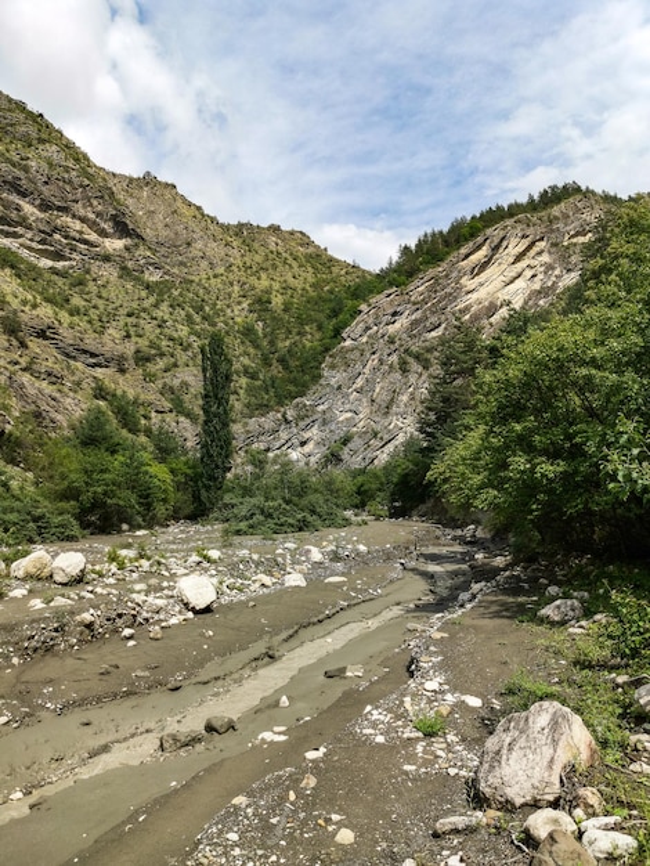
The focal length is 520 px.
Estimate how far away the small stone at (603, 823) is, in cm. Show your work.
Opposite edges: (579, 825), (622, 821)
Physical size ≈ 35.4 cm
Size in the image = sqrt((622 - 579)^2 + (825 - 821)^2) = 43 px
Distance = focal length * physical size / size in the image = 520 * 35.4 / 43 = 428.1 cm
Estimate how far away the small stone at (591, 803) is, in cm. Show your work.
Opposite edges: (587, 786), (587, 817)
Physical size ≈ 27.4 cm
Size in the image = 817 - 786 = 31 px
Distance = focal length * physical size / size in the image = 520 * 27.4 / 31 = 459.6 cm
